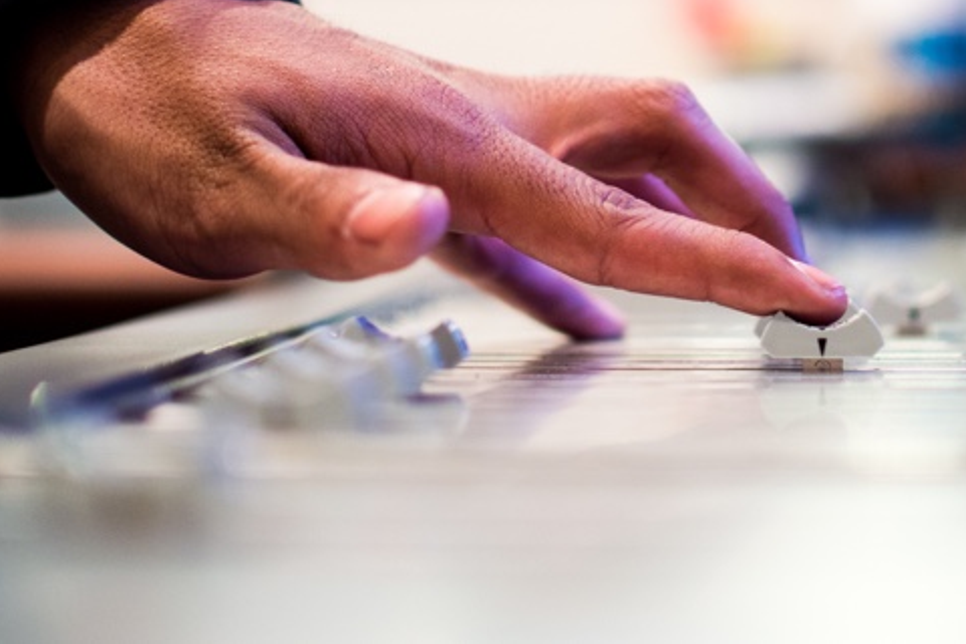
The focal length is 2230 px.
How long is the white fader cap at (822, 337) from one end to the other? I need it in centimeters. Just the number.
2.4
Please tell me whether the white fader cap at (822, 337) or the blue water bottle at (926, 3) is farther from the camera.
blue water bottle
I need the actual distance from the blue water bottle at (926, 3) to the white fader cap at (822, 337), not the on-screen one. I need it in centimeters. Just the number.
114.9
